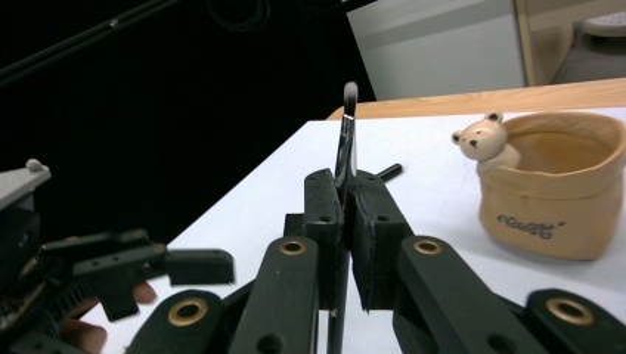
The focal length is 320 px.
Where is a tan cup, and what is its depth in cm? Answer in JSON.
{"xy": [551, 202], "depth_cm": 18.8}
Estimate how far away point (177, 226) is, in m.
1.302
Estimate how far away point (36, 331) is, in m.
0.155
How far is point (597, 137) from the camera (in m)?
0.200
